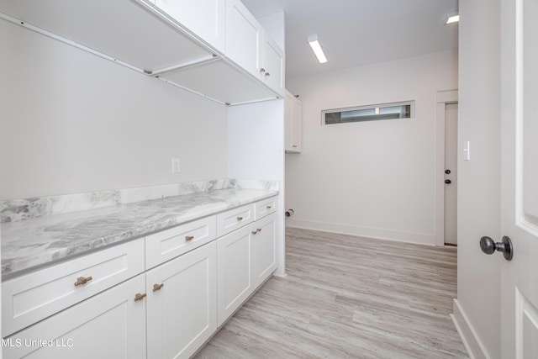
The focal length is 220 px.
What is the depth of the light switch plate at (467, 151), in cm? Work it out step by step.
Opposite edges: (467, 141), (467, 160)
True size ~ 12.1 cm
Size in the image = 160 - 141 = 19 px
Depth = focal length * true size / size in the image = 220 * 12.1 / 19 = 140.1 cm
